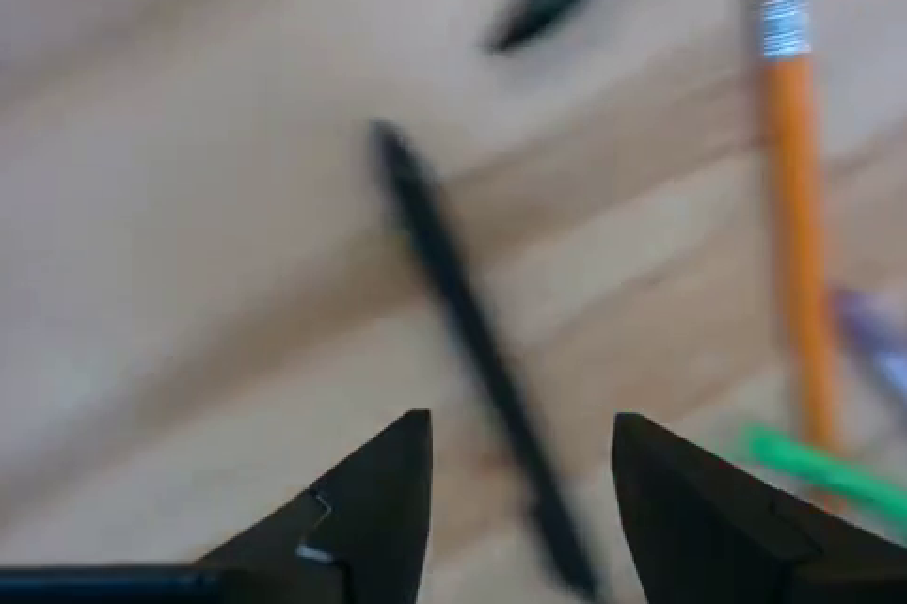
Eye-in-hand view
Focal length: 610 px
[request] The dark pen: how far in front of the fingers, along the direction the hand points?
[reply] approx. 4.2 centimeters
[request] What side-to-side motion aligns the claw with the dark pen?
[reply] 0.9 centimeters left
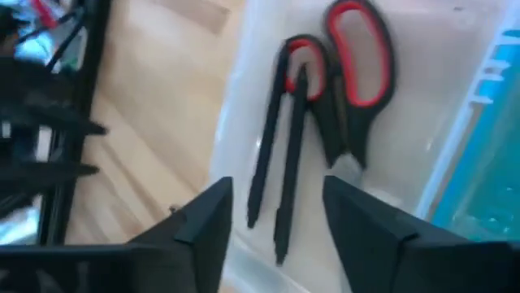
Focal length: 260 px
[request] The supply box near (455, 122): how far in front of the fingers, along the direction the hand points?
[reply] approx. 3.3 centimeters
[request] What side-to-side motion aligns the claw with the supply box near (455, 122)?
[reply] 8.9 centimeters right
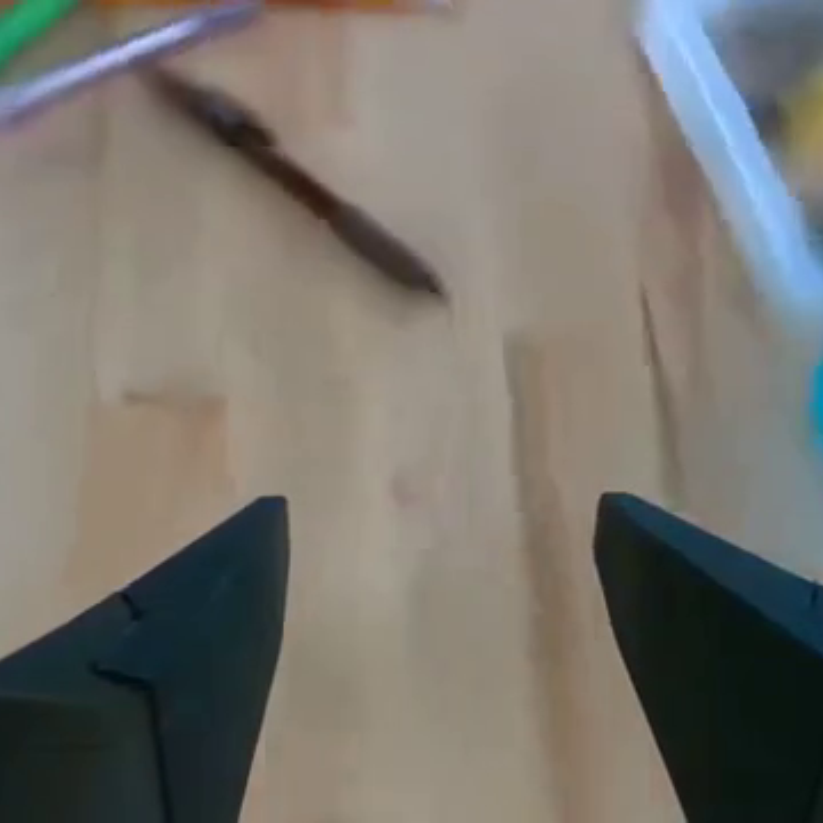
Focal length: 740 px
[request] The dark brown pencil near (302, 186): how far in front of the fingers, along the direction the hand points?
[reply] approx. 15.3 centimeters
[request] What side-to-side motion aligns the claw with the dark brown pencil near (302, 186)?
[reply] 3.9 centimeters left
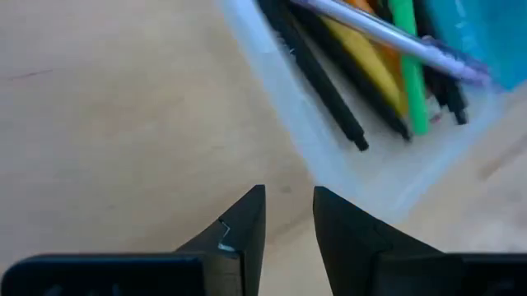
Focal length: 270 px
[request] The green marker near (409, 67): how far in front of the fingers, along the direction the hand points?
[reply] approx. 8.1 centimeters
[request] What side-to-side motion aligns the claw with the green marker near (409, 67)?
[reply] 8.1 centimeters right
